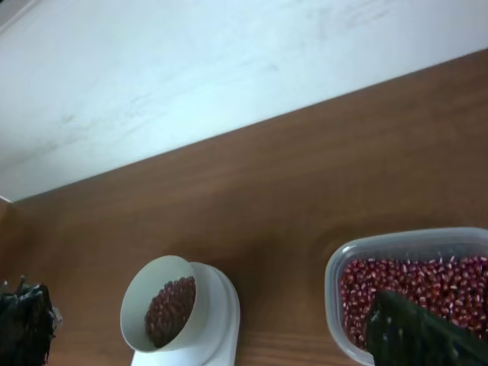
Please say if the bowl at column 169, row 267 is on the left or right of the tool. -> left
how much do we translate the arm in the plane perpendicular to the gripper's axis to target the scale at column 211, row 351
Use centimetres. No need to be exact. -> left 0, down 27
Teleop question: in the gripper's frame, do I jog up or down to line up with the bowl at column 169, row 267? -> down
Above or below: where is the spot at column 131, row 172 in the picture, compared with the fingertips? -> above
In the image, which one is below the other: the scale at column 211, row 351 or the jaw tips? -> the scale at column 211, row 351
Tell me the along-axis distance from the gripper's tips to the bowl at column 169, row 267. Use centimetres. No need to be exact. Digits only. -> 29
